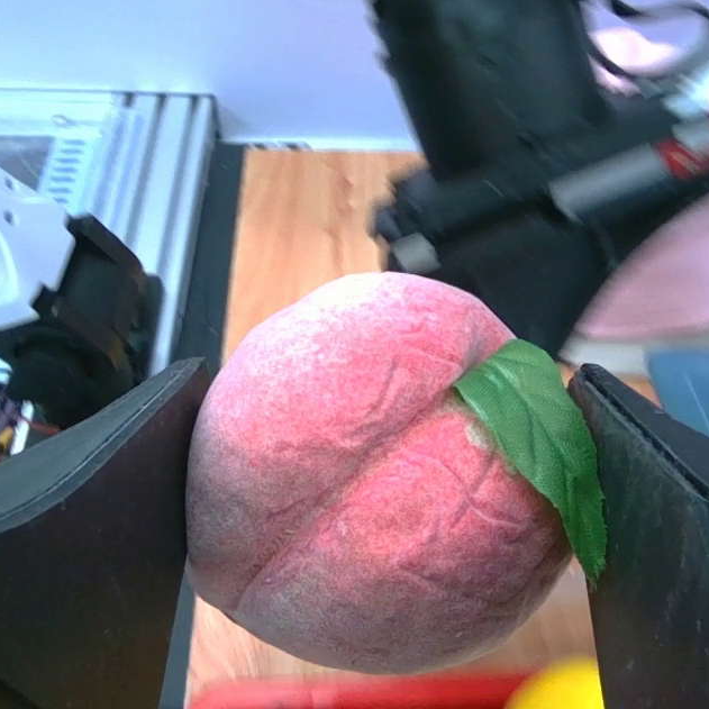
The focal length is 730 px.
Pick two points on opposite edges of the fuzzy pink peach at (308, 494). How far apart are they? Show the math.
Physical span ≈ 5.5 cm
Edge pixels: (188, 527), (493, 445)
Span in the image = √((493 - 188)² + (527 - 445)²) = 316 px
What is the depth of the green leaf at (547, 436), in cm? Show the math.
Physical span ≈ 3.2 cm
Edge pixels: (492, 356), (604, 519)
Span in the image = √((604 - 492)² + (519 - 356)²) = 198 px
Distance = focal length · physical span / span in the image = 730 · 3.2 / 198 = 11.8 cm
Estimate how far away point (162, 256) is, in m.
0.565
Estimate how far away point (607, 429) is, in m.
0.116
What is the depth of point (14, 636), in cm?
7.4
